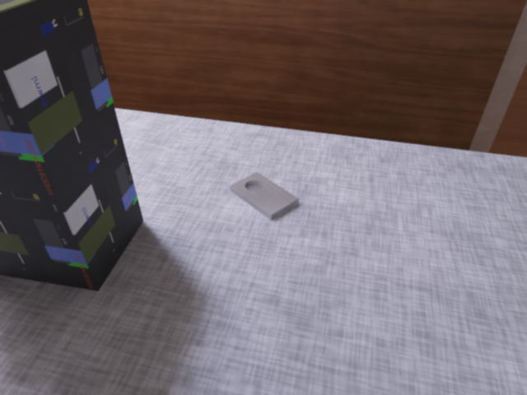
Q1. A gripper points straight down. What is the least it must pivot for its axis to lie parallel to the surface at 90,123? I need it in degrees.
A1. 0

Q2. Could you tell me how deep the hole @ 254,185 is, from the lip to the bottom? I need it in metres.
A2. 0.006

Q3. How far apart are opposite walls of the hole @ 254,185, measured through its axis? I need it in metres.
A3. 0.023

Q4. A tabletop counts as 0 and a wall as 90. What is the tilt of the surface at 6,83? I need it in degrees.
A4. 90

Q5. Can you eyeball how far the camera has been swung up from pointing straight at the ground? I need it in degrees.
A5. 51

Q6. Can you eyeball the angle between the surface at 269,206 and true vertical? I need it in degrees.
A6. 89

